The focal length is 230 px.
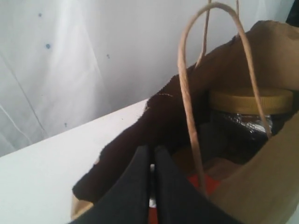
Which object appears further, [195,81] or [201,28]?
[201,28]

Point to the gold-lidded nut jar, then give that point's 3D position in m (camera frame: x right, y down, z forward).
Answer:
[249, 100], at (0.106, -0.001, 0.244)

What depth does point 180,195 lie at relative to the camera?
2.90 inches

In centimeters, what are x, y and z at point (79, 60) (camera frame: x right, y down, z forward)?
(-15.8, -9.4, 52.6)

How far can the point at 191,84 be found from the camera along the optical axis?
22.2cm

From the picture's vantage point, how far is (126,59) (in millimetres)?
577

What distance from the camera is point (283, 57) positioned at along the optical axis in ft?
0.894

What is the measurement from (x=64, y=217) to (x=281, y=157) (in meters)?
0.346

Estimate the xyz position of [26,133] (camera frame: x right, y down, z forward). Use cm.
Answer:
(-30.6, 7.9, 58.1)

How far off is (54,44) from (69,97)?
14.5cm

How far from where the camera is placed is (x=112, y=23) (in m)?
0.502

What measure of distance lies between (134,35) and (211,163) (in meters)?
0.399

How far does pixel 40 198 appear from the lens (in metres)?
0.399

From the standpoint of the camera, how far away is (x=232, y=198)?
14.1 cm

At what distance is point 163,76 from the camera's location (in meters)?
0.680

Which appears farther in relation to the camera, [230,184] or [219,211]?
[230,184]

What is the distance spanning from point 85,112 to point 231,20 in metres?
0.495

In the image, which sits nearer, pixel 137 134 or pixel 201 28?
pixel 137 134
